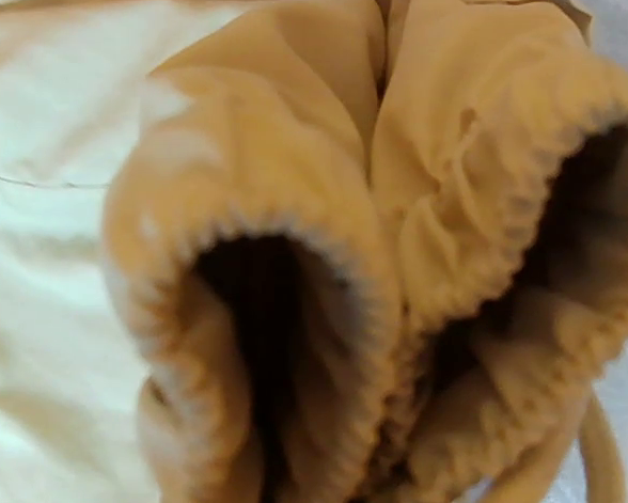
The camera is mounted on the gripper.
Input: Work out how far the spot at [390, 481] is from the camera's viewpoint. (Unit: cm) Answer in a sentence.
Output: Relative to the camera, the spot at [390, 481] sits at a depth of 6.8 centimetres.
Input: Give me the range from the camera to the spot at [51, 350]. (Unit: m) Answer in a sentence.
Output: The z-distance from the camera to the spot at [51, 350] is 0.288 metres.
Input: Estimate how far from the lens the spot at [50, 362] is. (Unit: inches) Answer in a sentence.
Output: The camera sees the spot at [50, 362] at a depth of 11.4 inches.
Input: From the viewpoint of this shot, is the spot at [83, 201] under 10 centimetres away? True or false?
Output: false
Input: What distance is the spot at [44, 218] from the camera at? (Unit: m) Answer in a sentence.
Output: The estimated depth of the spot at [44, 218] from the camera is 0.282 metres.
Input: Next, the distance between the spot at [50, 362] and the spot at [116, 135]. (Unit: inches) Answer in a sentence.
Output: The direct distance between the spot at [50, 362] and the spot at [116, 135] works out to 4.0 inches.
